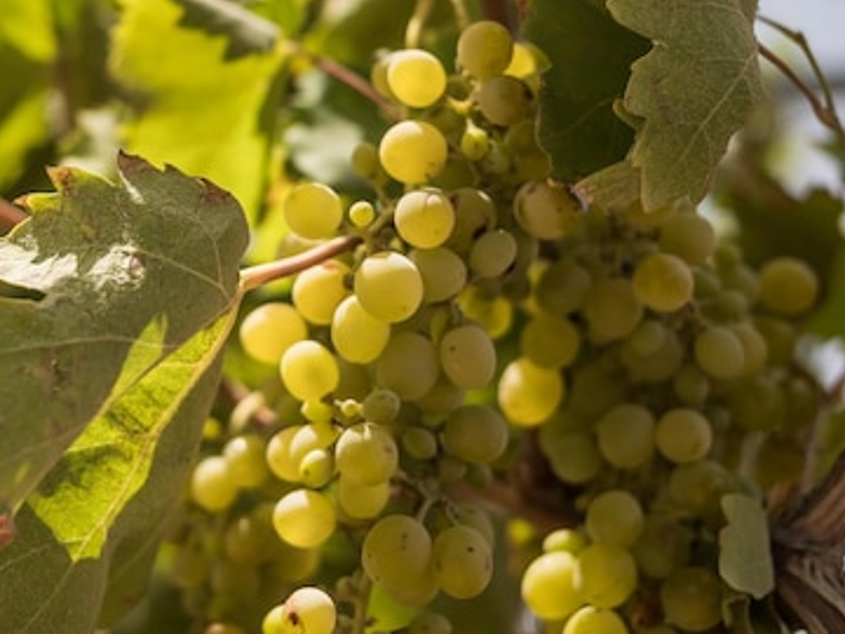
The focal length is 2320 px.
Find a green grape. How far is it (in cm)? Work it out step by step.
Position in the image: (400, 557)
Edges: (383, 517), (421, 604)
Span in pixels = sqrt((421 - 383)**2 + (604 - 517)**2) = 95 px
Real span ~ 1.8 cm
Depth = focal length * real span / span in pixels = 2320 * 1.8 / 95 = 44.0 cm
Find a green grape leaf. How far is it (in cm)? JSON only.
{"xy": [71, 332], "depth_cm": 41.7}
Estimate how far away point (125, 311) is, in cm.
42.6
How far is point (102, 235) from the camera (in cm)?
43.3
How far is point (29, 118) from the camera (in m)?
0.739
